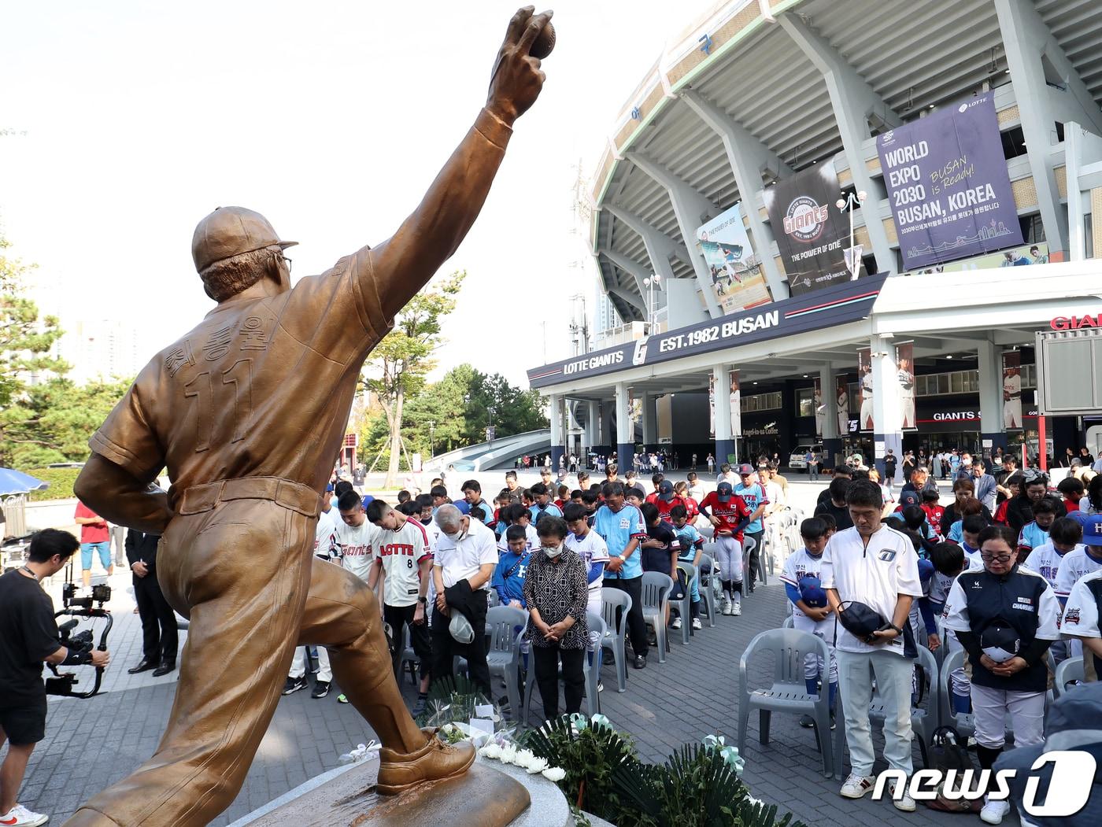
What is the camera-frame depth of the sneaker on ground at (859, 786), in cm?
425.0
